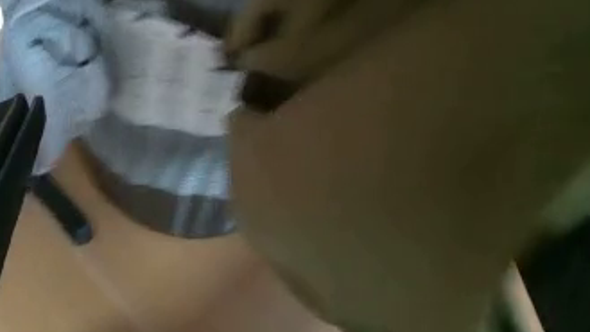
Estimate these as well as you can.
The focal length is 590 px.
The 3D distance between the spot at pixel x=43, y=218 and the spot at pixel x=38, y=243 comes to 3.9 centimetres.
The z-distance from the camera to the spot at pixel x=45, y=297 is 78.6 centimetres.
The estimated depth of the spot at pixel x=38, y=243 from the camera is 81.7 centimetres.
Between the spot at pixel x=65, y=101 and the spot at pixel x=88, y=288, the object deeper in the scene is the spot at pixel x=88, y=288.
The spot at pixel x=45, y=297 and the spot at pixel x=103, y=253 are 9.9 centimetres apart.
Seen from the camera, the spot at pixel x=103, y=253 lies at a depth of 83.5 centimetres.
The camera is separated from the spot at pixel x=43, y=218 by 83.4 centimetres.
The spot at pixel x=216, y=313 is at a depth of 84.5 centimetres.
